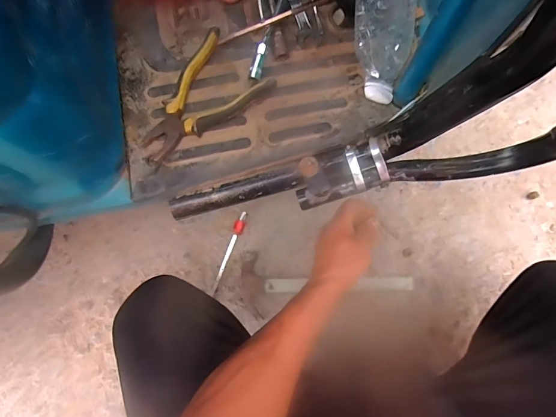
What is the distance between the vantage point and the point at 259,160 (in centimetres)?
50.1

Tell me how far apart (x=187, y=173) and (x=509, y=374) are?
47.2 centimetres

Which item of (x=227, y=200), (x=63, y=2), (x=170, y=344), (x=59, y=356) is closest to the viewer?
(x=63, y=2)

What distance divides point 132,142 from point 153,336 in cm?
25.9

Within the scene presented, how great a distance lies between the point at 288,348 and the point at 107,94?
0.378m

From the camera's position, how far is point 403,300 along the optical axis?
72.3 cm

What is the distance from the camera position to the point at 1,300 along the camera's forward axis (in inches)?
29.08

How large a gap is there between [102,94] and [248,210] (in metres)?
0.388

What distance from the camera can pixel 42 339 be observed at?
0.753 metres

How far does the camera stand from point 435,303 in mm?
733

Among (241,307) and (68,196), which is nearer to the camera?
(68,196)

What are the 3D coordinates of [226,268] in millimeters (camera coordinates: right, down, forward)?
(-104, 122, 761)

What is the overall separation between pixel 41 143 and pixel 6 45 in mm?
127

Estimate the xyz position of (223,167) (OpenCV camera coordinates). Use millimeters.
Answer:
(-73, -54, 501)

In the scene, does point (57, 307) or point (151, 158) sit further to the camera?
point (57, 307)

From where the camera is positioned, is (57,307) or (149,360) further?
(57,307)

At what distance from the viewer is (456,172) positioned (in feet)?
1.558

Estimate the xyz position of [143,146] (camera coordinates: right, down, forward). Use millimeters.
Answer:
(-184, -85, 513)

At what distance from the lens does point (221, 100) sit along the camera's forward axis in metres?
0.526

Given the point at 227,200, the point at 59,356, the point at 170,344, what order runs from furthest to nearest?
the point at 59,356, the point at 227,200, the point at 170,344

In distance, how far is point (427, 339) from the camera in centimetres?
71.6

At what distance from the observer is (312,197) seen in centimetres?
51.4

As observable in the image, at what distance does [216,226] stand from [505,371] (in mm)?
540
